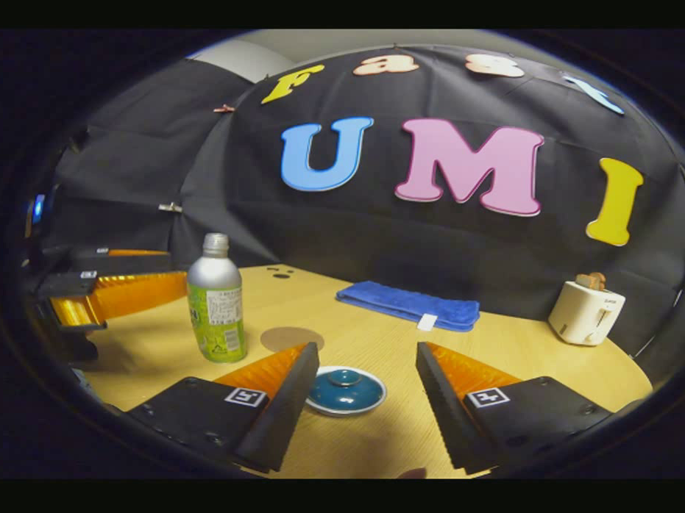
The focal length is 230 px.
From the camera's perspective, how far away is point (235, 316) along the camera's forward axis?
0.234 meters

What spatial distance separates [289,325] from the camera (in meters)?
0.384

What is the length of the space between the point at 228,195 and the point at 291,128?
0.390 m

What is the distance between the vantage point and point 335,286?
25.76 inches

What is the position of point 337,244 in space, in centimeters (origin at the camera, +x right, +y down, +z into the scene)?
(-1.6, -4.2, 67.8)

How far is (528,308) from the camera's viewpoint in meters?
0.410

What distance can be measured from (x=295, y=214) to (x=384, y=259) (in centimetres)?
33.7

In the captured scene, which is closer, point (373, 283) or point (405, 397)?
point (405, 397)

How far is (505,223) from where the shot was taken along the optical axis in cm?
41.0

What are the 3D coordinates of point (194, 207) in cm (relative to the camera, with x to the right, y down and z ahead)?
(-55.6, -21.6, 65.3)

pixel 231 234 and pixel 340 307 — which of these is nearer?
pixel 340 307

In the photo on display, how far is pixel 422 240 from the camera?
1.774ft

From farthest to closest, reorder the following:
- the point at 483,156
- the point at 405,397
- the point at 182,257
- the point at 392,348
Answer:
the point at 182,257 > the point at 483,156 > the point at 392,348 > the point at 405,397

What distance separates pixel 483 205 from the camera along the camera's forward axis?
42.9 cm

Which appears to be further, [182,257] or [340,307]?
[182,257]

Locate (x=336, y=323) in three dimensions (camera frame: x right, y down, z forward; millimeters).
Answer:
(-14, 146, 419)

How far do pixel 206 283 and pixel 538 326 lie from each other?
2.242ft

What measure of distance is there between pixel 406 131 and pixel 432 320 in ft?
1.753

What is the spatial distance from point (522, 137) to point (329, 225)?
634mm

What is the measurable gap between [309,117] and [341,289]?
2.114 feet

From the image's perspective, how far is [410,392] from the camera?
0.688ft

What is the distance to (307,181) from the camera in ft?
2.142

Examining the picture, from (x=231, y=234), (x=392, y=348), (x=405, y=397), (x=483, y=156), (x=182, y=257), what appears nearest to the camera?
(x=405, y=397)
